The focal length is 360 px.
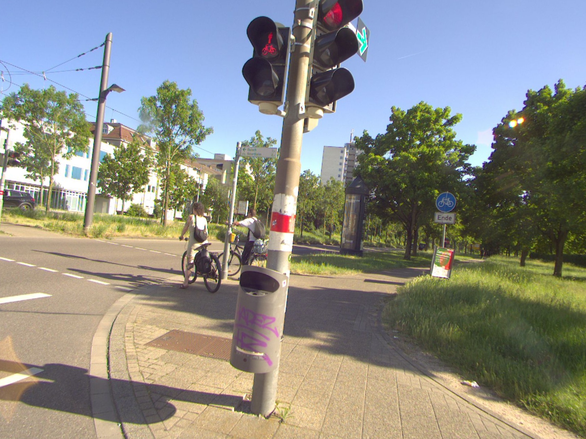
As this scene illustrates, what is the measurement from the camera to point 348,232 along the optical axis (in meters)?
23.1

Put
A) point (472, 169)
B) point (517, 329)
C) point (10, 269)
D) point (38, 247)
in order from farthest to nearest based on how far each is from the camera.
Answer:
point (472, 169) → point (38, 247) → point (10, 269) → point (517, 329)

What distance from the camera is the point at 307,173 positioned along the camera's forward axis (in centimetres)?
3890

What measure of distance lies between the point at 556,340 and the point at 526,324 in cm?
85

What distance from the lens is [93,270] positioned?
8355 mm

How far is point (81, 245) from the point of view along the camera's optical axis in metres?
12.9

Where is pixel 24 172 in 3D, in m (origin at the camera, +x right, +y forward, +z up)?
(-33.58, 46.36, 5.69)

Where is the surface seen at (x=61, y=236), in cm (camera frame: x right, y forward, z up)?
(-915, 1458, -67)

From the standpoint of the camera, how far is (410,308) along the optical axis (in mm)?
6754

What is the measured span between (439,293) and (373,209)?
22.5 m

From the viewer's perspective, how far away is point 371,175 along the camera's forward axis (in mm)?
23590

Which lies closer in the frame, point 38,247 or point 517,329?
point 517,329

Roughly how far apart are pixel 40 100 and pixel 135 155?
27.9 meters

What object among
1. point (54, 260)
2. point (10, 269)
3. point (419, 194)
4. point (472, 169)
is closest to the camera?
point (10, 269)

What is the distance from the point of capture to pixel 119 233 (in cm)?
1719

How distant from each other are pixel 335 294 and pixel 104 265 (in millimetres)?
5867

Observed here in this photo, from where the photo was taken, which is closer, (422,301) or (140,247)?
(422,301)

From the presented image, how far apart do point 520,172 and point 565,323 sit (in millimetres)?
21349

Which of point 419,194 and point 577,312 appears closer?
point 577,312

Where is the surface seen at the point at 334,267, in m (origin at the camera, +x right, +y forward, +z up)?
(1.56, 13.42, -1.72)

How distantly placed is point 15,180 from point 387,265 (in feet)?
158

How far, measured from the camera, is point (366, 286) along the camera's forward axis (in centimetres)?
1017

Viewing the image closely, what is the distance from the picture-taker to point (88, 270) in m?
8.31
